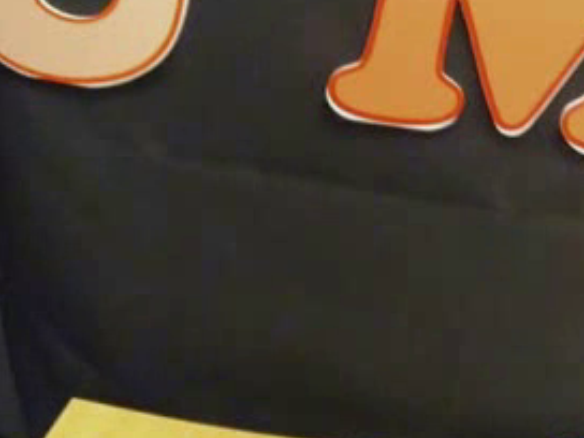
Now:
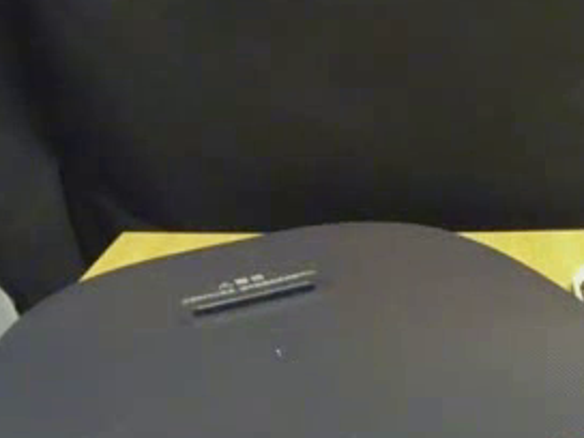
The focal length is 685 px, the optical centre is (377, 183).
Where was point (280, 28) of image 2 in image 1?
[270, 233]
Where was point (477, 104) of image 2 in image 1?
[459, 338]
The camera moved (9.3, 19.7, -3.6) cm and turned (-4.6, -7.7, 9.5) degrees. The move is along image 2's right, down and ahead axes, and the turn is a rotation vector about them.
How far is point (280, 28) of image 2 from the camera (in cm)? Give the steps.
Match in image 1: (270, 233)
Lens distortion: too large to triangulate
Depth by eye ≈ 70.2 cm
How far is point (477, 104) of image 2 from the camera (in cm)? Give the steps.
Match in image 1: (459, 338)
Lens distortion: too large to triangulate
Depth by eye ≈ 71.1 cm
